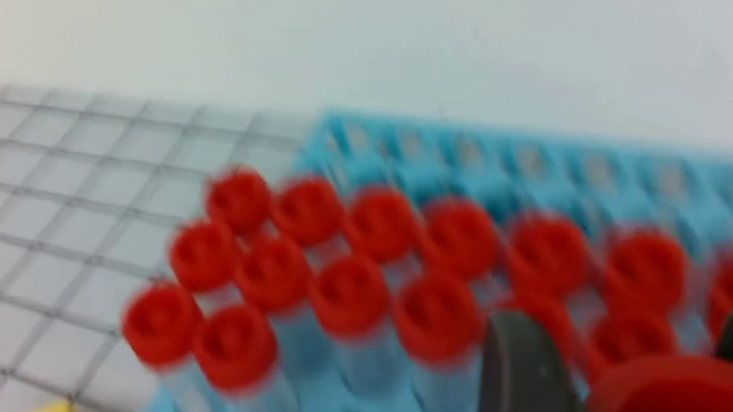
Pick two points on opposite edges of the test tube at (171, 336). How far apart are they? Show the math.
Real size ~ 5.4 cm
Endpoints: (141, 294), (222, 407)
Size in the image = sqrt((222 - 141)**2 + (407 - 294)**2) = 139 px
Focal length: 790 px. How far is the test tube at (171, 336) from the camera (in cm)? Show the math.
Distance from the camera = focal length * real size / size in the image = 790 * 5.4 / 139 = 30.7 cm
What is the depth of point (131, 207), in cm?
50.3
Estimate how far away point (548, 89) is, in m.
0.42
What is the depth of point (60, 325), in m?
0.44
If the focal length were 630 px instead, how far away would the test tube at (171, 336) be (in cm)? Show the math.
Distance from the camera = focal length * real size / size in the image = 630 * 5.4 / 139 = 24.5 cm
